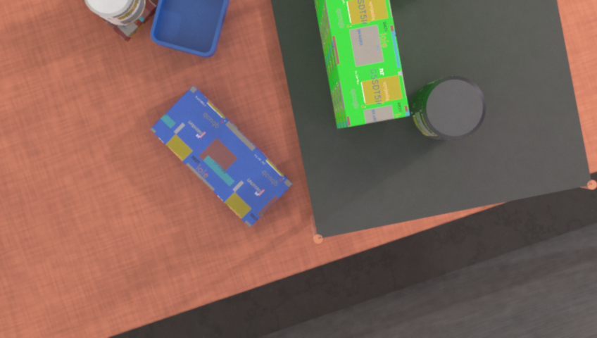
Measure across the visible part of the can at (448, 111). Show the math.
Real span ≈ 6.5 cm
Opposite edges: (448, 76), (448, 139)
Apparent span = 139 − 76 = 63 px
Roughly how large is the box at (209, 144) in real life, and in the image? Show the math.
Real span ≈ 19.5 cm
Opposite edges: (172, 107), (271, 205)
Apparent span = √((271 − 172)² + (205 − 107)²) = 139 px
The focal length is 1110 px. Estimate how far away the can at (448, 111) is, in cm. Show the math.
Distance from the camera = focal length × real span / apparent span = 1110 × 6.5 / 63 = 114.5 cm
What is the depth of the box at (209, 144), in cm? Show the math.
Distance from the camera = focal length × real span / apparent span = 1110 × 19.5 / 139 = 155.7 cm
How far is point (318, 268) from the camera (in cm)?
223.3
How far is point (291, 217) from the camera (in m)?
1.592
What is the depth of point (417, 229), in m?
1.592
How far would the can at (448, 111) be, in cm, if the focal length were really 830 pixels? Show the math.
Distance from the camera = focal length × real span / apparent span = 830 × 6.5 / 63 = 85.6 cm
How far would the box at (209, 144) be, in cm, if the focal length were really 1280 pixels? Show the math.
Distance from the camera = focal length × real span / apparent span = 1280 × 19.5 / 139 = 179.6 cm
